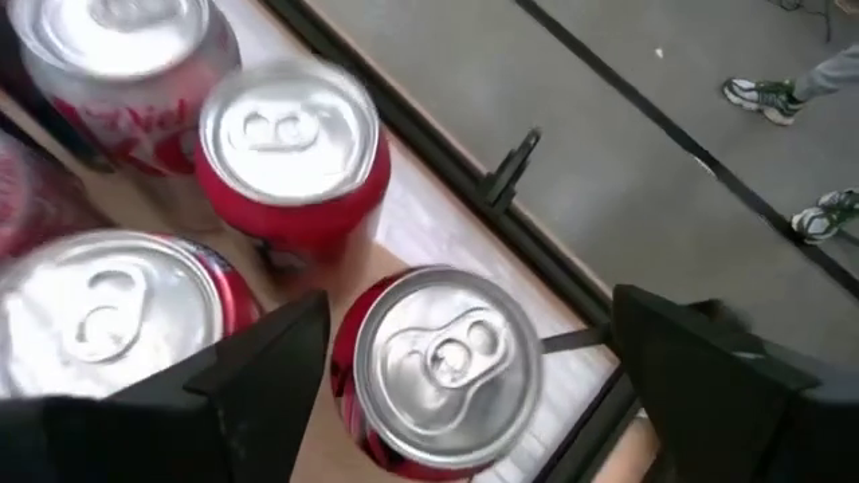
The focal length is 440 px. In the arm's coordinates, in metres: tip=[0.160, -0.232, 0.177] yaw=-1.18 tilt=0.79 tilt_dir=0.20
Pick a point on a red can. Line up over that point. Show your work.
Red can: pixel (436, 369)
Where the gripper would land: (455, 324)
Gap right in the picture ≈ -0.005 m
Gap up in the picture ≈ -0.012 m
Picture right, in the arm's axes = (cos(yaw), sin(yaw)) = (cos(-1.18), sin(-1.18)) = (0.381, -0.925)
Picture up, in the arm's axes = (-sin(yaw), cos(yaw)) = (0.925, 0.381)
Move = gap right × picture right + gap up × picture up = -0.005 × (0.381, -0.925) + (-0.012) × (0.925, 0.381) = (-0.013, 0.000) m
Target = tip + move = (0.160, -0.232) + (-0.013, 0.000) = (0.147, -0.232) m
Length of the move = √((-0.013)² + 0.000²) = 0.013 m
Lined up before moving (within 0.02 m)? 0.013 < 0.02, so yes
